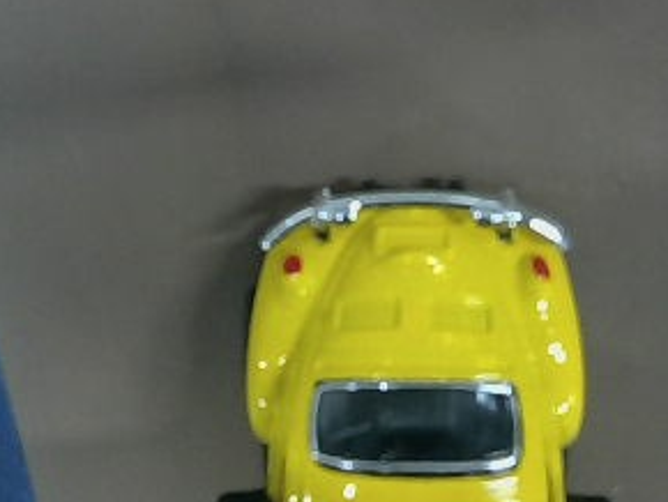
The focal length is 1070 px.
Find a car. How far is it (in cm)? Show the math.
Location: (411, 346)
Opposite edges: (268, 457), (565, 457)
Size in the image = 565 - 268 = 297 px
Physical size ≈ 3.9 cm
Depth = focal length · physical size / size in the image = 1070 · 3.9 / 297 = 14.1 cm
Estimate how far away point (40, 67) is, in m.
0.152
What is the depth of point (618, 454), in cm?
16.5
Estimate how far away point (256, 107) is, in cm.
15.1
